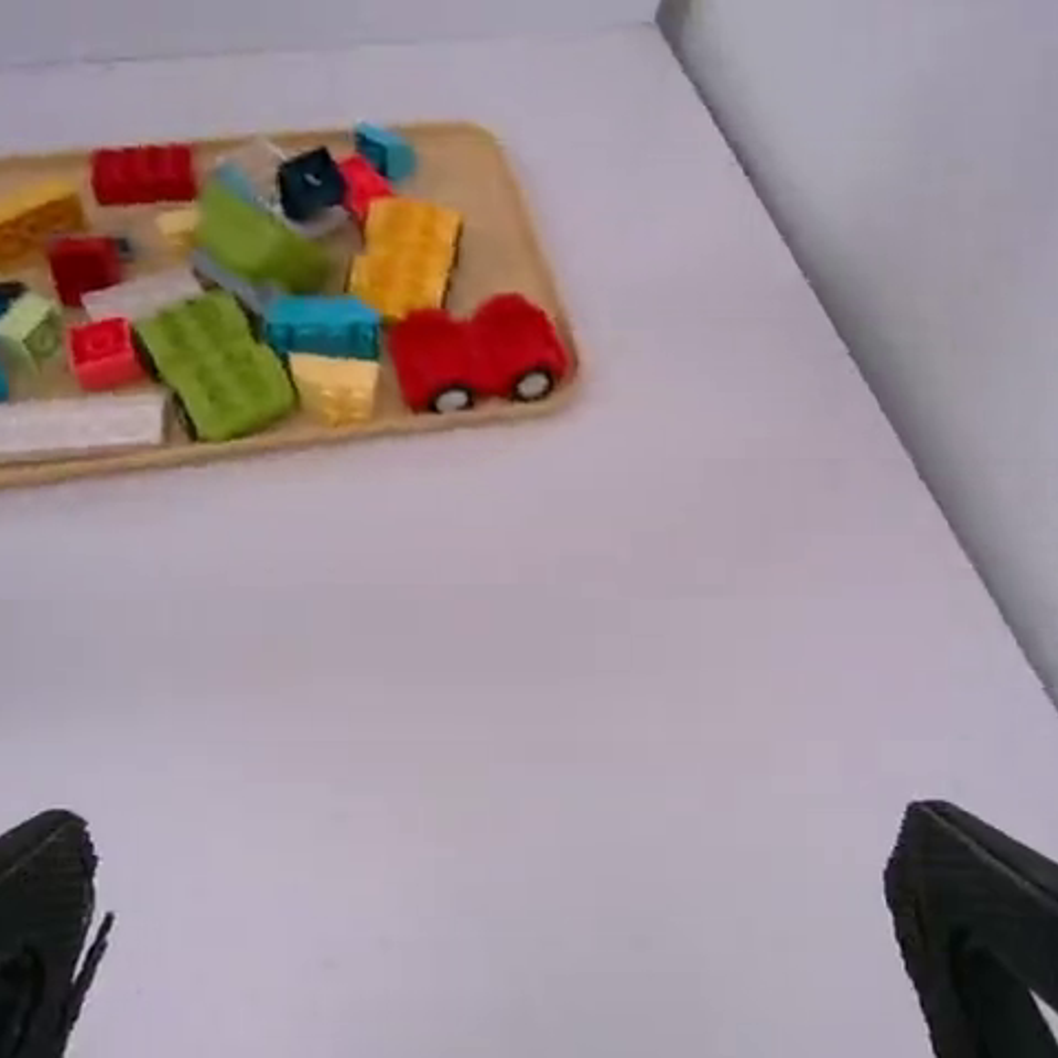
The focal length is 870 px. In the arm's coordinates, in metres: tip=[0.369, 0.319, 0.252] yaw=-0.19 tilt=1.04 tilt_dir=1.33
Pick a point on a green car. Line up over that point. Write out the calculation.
Green car: pixel (232, 384)
Going straight down, the gripper lands at: (437, 1032)
Gap right in the image ≈ -0.121 m
Gap up in the image ≈ 0.302 m
Image right, in the arm's axes = (cos(yaw), sin(yaw)) = (cos(-0.19), sin(-0.19)) = (0.982, -0.189)
Image up, in the arm's axes = (-sin(yaw), cos(yaw)) = (0.189, 0.982)
Move = gap right × image right + gap up × image up = -0.121 × (0.982, -0.189) + 0.302 × (0.189, 0.982) = (-0.062, 0.319) m
Goal = tip + move = (0.369, 0.319) + (-0.062, 0.319) = (0.307, 0.638) m
Distance to move = √((-0.062)² + 0.319²) = 0.325 m
Lined up before the move (within 0.02 m)? 0.325 ≥ 0.02, so no
